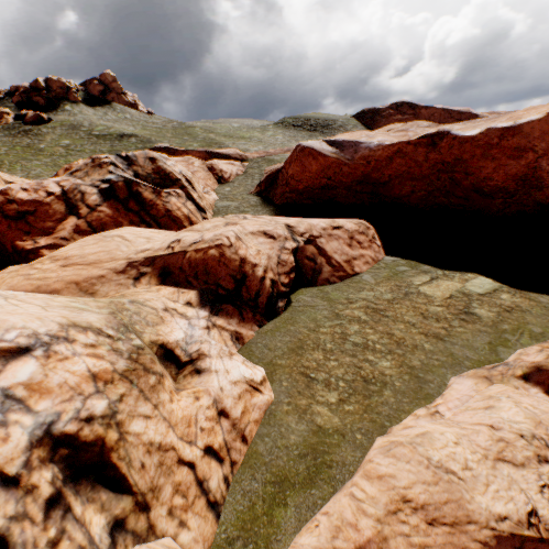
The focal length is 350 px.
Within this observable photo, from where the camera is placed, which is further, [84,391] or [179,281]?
[179,281]

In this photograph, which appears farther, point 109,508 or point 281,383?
point 281,383

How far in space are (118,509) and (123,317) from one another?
5.47 m

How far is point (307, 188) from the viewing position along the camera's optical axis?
31.9 m

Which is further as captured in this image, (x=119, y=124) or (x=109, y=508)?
(x=119, y=124)

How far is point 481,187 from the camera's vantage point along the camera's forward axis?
2714cm

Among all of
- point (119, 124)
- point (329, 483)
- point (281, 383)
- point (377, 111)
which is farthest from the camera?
point (377, 111)

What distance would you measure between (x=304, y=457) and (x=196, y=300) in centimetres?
764

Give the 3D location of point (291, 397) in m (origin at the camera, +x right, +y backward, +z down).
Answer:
(0.59, -12.85, 4.44)

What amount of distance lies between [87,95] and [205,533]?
82.9 m

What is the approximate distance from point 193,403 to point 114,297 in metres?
6.02

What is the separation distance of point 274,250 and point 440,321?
8.90 metres

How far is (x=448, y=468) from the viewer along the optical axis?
835cm

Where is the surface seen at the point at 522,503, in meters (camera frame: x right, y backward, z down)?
(5.33, -7.81, 4.93)

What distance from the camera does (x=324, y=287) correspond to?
20.1 meters

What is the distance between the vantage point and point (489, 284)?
20.2m

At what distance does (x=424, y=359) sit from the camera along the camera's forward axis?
1491 centimetres

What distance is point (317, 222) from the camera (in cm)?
2245

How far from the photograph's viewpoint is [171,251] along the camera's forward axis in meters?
17.2

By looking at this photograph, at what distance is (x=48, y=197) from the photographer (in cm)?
2226

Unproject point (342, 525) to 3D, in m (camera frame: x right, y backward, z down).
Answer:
(1.45, -7.69, 5.36)

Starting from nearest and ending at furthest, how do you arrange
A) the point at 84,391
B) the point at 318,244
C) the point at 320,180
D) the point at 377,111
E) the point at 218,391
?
the point at 84,391 < the point at 218,391 < the point at 318,244 < the point at 320,180 < the point at 377,111

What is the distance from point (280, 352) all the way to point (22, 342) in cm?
945
